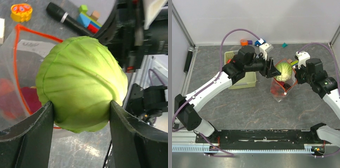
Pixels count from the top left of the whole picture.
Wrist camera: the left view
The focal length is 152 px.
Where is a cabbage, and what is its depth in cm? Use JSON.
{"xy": [82, 84], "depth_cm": 12.7}
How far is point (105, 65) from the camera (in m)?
0.133
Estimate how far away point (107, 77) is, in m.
0.132
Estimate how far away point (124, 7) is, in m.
0.171
